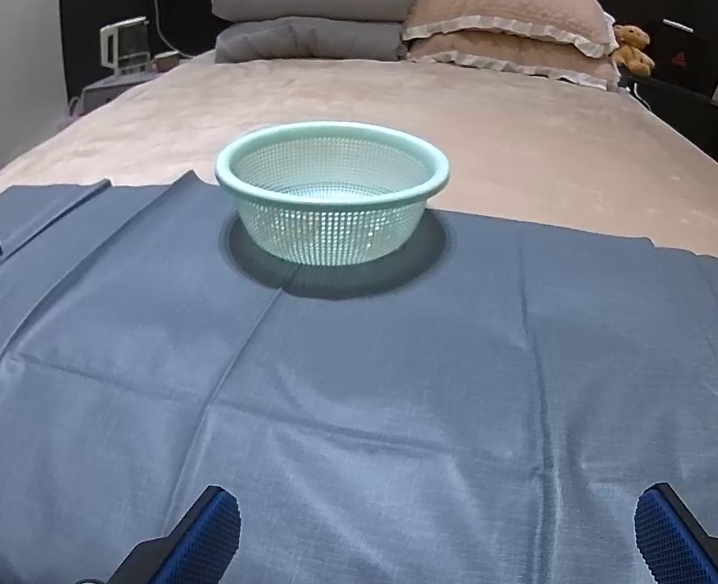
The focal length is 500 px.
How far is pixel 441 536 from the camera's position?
234 mm

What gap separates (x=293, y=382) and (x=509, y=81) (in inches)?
47.28

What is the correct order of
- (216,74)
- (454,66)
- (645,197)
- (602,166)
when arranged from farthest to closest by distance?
(454,66) → (216,74) → (602,166) → (645,197)

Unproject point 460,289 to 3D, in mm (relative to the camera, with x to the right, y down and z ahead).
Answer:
(83, -2, 405)

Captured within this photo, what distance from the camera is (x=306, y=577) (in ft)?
0.727

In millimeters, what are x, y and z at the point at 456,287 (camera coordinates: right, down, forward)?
(81, -4, 407)

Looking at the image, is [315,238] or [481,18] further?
[481,18]

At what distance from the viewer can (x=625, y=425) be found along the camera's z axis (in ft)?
0.917

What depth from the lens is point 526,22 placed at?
131.1cm

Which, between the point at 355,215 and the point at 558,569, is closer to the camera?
the point at 558,569

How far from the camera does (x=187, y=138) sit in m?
0.758

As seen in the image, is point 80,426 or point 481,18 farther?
point 481,18

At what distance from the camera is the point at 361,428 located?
288 mm

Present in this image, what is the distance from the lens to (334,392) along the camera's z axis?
0.310m

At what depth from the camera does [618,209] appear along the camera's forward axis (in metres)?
0.551

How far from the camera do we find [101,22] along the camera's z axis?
1.827 m

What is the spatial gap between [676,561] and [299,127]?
20.12 inches

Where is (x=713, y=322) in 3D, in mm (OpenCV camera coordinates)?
(316, 19, 364)

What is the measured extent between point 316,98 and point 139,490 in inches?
33.30

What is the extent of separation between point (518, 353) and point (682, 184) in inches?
22.59

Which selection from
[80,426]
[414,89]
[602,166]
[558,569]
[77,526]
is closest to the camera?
[558,569]

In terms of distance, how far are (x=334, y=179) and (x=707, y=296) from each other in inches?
16.05

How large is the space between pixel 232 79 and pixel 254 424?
3.709 feet
